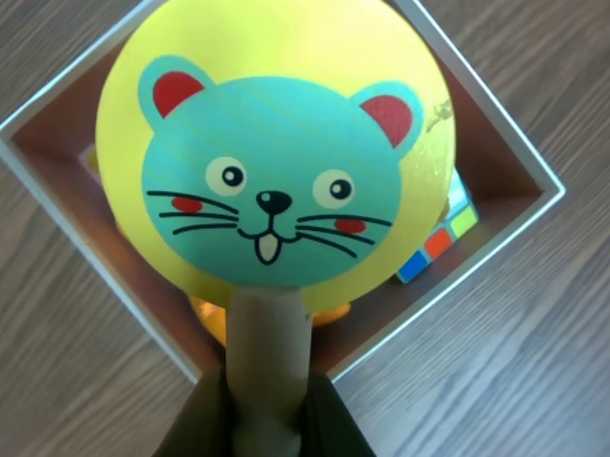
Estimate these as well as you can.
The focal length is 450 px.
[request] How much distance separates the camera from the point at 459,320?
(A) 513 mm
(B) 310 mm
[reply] B
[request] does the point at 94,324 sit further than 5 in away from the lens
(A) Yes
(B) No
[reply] A
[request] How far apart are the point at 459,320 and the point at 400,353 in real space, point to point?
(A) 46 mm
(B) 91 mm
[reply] A
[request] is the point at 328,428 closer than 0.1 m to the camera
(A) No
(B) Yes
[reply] B
